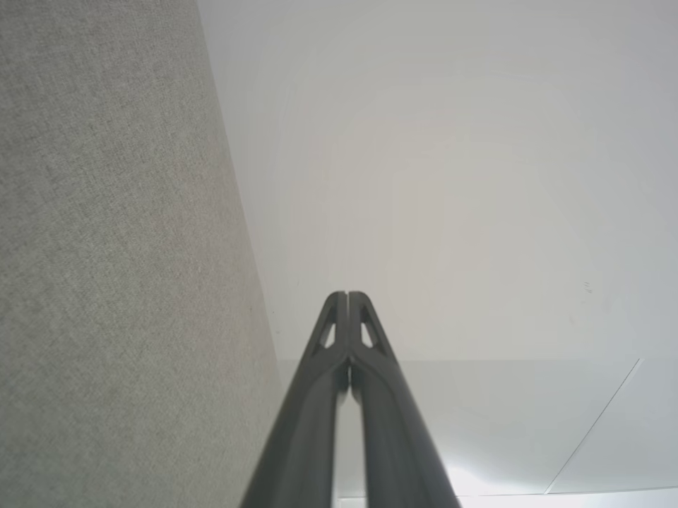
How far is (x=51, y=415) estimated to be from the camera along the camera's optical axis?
0.148 meters

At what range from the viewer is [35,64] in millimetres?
136

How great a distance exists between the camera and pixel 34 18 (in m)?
0.135

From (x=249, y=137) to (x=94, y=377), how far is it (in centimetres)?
45.0

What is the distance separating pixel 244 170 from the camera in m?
0.581

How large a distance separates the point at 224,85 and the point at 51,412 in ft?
1.576

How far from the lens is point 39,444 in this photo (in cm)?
14.3

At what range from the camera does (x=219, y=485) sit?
304mm

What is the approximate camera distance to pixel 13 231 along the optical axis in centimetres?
13.1

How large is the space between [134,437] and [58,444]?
0.159 ft

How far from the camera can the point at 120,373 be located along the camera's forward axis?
0.185 metres

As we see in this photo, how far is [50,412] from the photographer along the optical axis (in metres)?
0.147

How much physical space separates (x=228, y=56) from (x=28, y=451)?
0.499m

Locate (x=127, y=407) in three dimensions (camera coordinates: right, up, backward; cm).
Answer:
(-11.4, -8.3, -19.0)

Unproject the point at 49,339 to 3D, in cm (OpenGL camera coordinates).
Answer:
(-12.1, -3.6, -14.6)

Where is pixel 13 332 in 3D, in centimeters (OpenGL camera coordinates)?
(-12.4, -3.0, -13.2)
